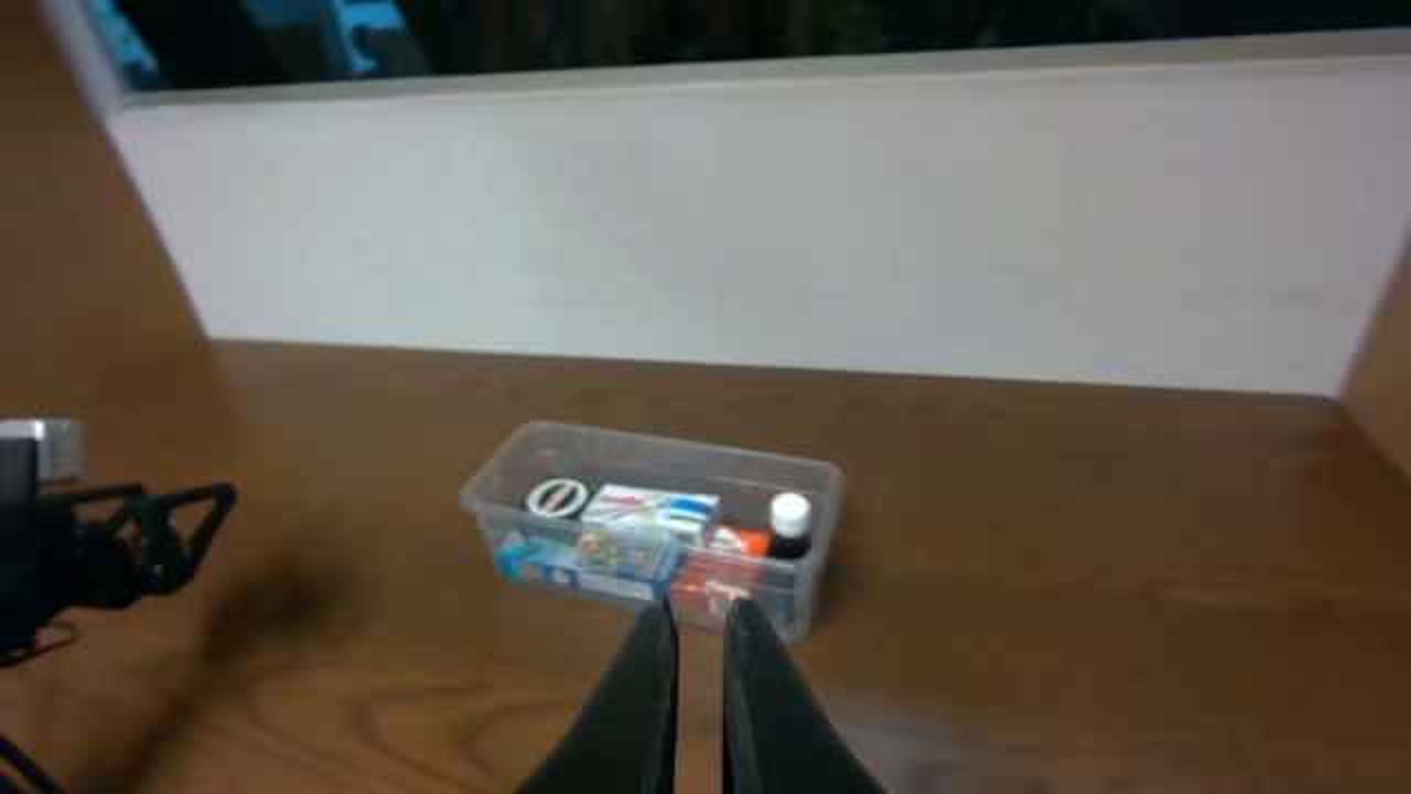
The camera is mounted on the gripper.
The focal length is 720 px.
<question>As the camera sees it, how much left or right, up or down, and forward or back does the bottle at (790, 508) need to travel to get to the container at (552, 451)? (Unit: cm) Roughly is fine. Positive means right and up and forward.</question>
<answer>(-22, +3, +15)</answer>
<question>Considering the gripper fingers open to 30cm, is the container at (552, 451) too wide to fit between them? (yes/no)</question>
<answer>no</answer>
